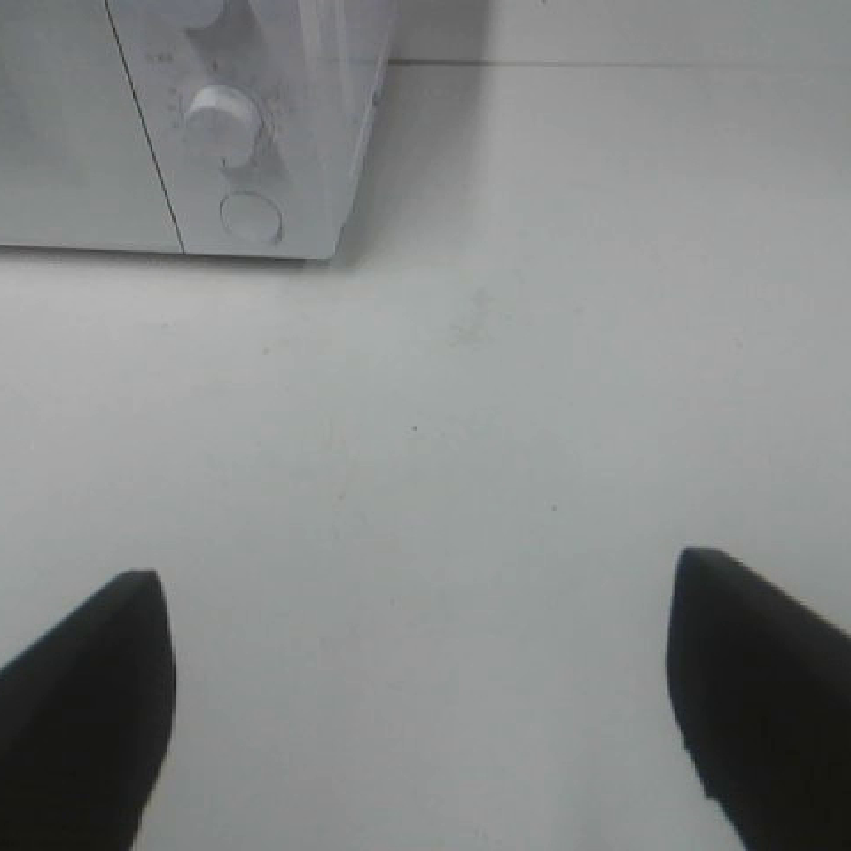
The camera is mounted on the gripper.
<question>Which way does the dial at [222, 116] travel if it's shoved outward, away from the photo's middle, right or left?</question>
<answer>left</answer>
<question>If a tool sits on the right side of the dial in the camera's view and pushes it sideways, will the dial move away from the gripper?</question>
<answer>yes</answer>
